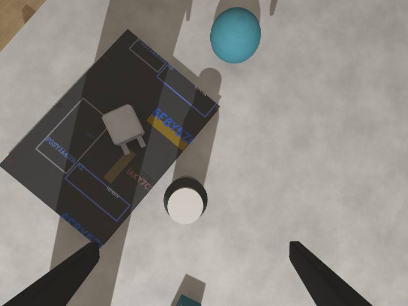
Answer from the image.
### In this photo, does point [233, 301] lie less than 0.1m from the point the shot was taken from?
no

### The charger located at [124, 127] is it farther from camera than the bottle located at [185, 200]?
yes

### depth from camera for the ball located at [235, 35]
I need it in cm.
27.3

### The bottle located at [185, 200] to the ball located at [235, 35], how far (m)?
0.205

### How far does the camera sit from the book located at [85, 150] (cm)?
29.7

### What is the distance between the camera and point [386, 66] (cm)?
35.3

